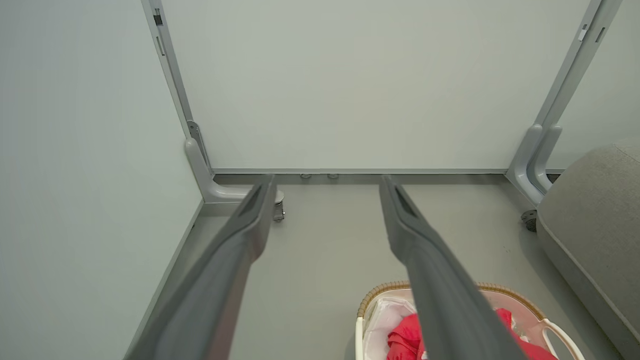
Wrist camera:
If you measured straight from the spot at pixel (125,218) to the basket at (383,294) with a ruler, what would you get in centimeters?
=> 42.3 centimetres
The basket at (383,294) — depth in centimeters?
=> 42.4 centimetres
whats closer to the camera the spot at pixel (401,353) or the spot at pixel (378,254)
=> the spot at pixel (401,353)
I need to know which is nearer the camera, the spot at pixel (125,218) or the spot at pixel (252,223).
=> the spot at pixel (252,223)
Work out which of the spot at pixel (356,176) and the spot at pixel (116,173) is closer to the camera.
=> the spot at pixel (116,173)
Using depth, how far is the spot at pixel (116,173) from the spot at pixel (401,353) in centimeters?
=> 49.1 centimetres
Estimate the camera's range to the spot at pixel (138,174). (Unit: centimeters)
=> 42.0 centimetres
